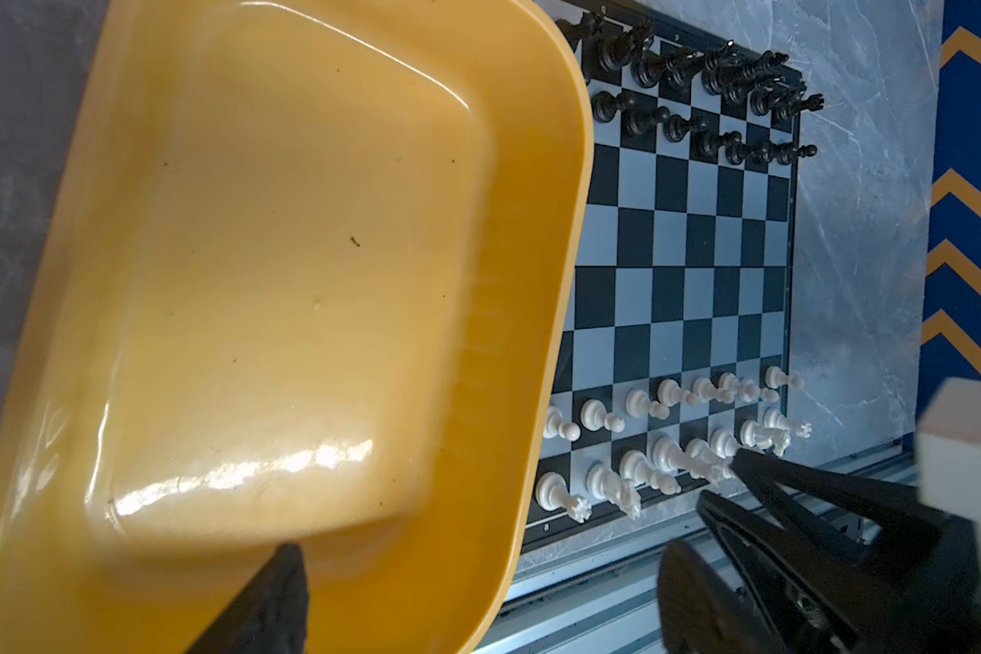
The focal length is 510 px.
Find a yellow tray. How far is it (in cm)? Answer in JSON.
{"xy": [284, 370], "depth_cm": 21.2}
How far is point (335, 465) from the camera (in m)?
0.23
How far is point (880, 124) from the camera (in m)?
0.52
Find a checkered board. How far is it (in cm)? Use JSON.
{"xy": [683, 262], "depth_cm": 33.0}
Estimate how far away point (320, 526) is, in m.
0.22
